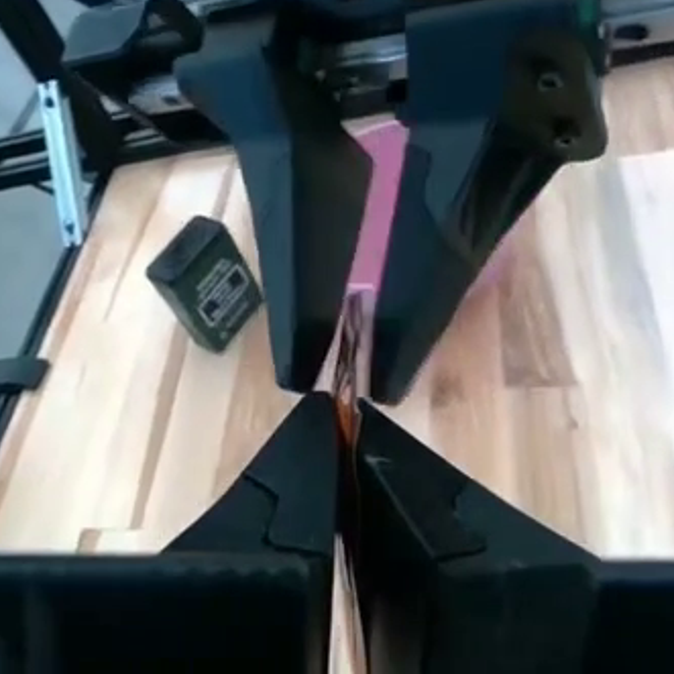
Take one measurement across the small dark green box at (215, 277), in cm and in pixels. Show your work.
True size ≈ 5.9 cm
Edge pixels: (173, 309), (241, 259)
Size in the image = √((241 - 173)² + (309 - 259)²) = 84 px
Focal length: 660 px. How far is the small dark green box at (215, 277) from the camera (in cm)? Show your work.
Distance = focal length × true size / size in the image = 660 × 5.9 / 84 = 46.4 cm
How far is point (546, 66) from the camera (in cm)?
12.4
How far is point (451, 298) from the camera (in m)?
0.141
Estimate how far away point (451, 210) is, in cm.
13.0
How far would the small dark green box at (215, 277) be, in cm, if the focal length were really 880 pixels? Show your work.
Distance = focal length × true size / size in the image = 880 × 5.9 / 84 = 61.8 cm
